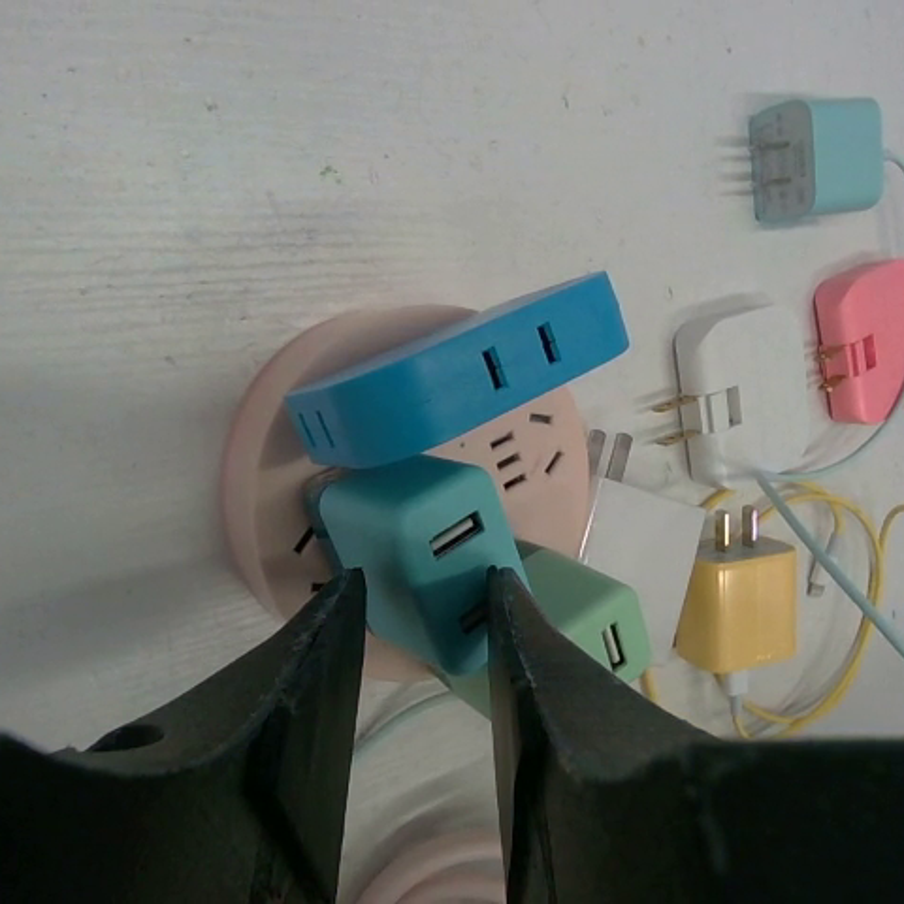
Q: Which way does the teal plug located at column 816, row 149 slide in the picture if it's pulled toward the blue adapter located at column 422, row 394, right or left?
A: Left
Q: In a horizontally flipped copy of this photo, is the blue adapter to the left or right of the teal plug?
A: Right
